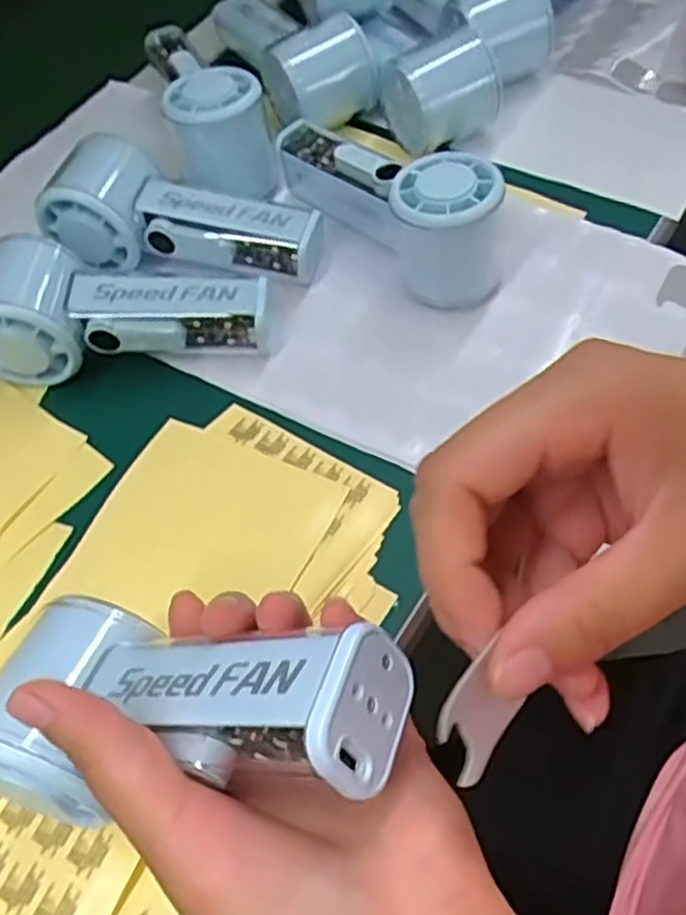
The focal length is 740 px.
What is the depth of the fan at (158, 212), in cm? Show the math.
Endpoints: (48, 180), (313, 279)
Actual size ≈ 16.0 cm
Apparent size = √((313 - 48)² + (279 - 180)²) = 283 px
Depth = focal length × actual size / apparent size = 740 × 16.0 / 283 = 41.8 cm
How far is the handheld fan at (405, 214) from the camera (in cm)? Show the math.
Endpoints: (277, 147), (505, 194)
Actual size ≈ 13.1 cm
Apparent size = √((505 - 277)² + (194 - 147)²) = 233 px
Depth = focal length × actual size / apparent size = 740 × 13.1 / 233 = 41.6 cm
